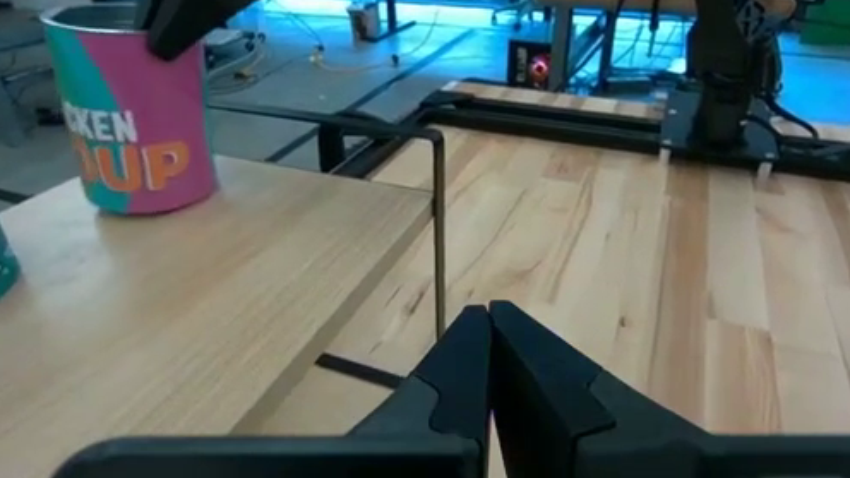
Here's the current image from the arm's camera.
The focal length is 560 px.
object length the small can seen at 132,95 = 100 millimeters
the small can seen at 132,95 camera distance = 232 millimeters
